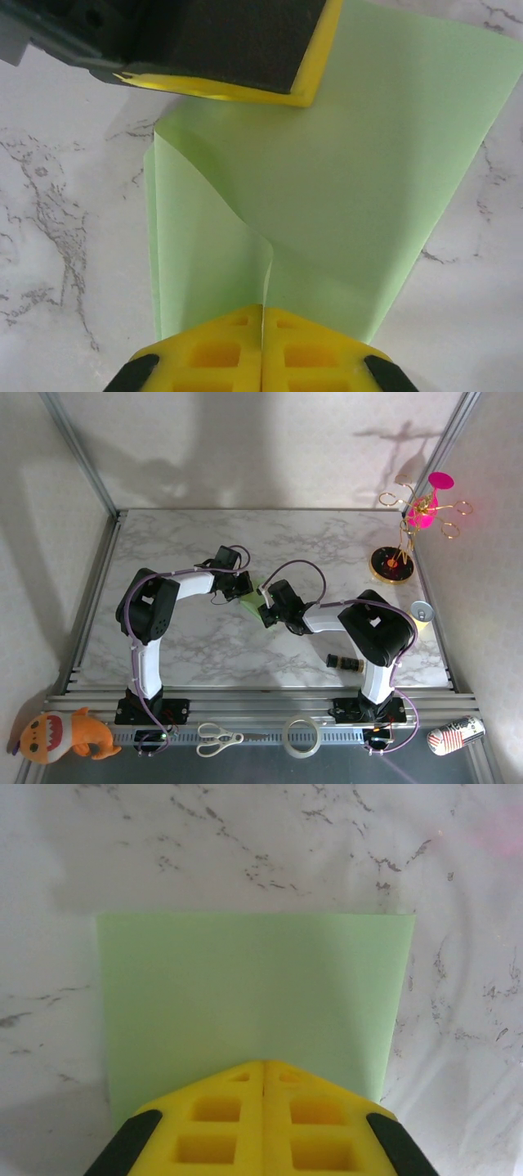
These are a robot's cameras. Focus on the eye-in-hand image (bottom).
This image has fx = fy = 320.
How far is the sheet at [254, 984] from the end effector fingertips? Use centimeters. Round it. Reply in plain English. Distance from the claw tips to the sheet at [254, 984] is estimated at 3 cm.
